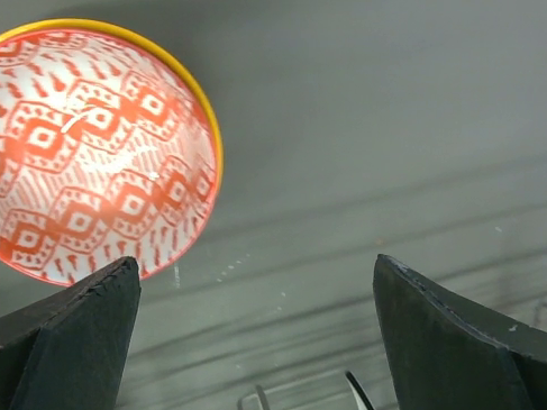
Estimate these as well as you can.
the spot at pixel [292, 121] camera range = 273 mm
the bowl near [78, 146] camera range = 224 mm
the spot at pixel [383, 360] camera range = 360 mm
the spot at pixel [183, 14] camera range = 237 mm
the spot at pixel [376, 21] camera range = 266 mm
